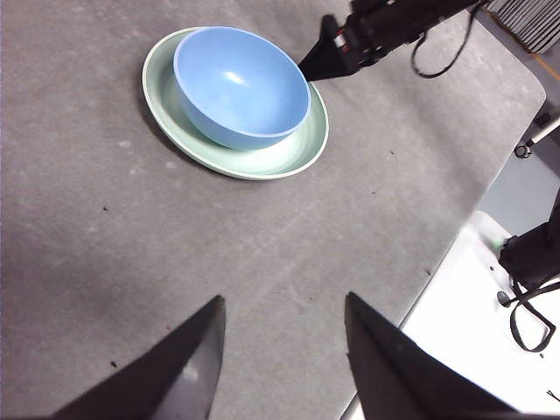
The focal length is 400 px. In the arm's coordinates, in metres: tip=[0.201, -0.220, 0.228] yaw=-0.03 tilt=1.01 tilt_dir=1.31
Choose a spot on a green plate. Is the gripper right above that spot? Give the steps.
Green plate: pixel (292, 155)
Spot straight below the gripper: (186, 412)
Offset right in the picture ≈ 0.077 m
Offset up in the picture ≈ 0.258 m
Picture right, in the arm's axes = (cos(yaw), sin(yaw)) = (cos(-0.03), sin(-0.03)) = (1.000, -0.030)
Picture up, in the arm's axes = (-sin(yaw), cos(yaw)) = (0.030, 1.000)
Move = offset right × picture right + offset up × picture up = 0.077 × (1.000, -0.030) + 0.258 × (0.030, 1.000) = (0.085, 0.256) m
Goal = tip + move = (0.201, -0.220) + (0.085, 0.256) = (0.286, 0.036) m
Distance to move = √(0.085² + 0.256²) = 0.270 m
Lined up (within 0.02 m)? 0.270 ≥ 0.02, so no
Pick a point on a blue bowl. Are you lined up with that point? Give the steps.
Blue bowl: pixel (246, 96)
Spot straight below the gripper: (186, 412)
Offset right in the picture ≈ 0.017 m
Offset up in the picture ≈ 0.323 m
Picture right, in the arm's axes = (cos(yaw), sin(yaw)) = (cos(-0.03), sin(-0.03)) = (1.000, -0.030)
Picture up, in the arm's axes = (-sin(yaw), cos(yaw)) = (0.030, 1.000)
Move = offset right × picture right + offset up × picture up = 0.017 × (1.000, -0.030) + 0.323 × (0.030, 1.000) = (0.027, 0.322) m
Goal = tip + move = (0.201, -0.220) + (0.027, 0.322) = (0.228, 0.102) m
Distance to move = √(0.027² + 0.322²) = 0.323 m
Lined up (within 0.02 m)? 0.323 ≥ 0.02, so no
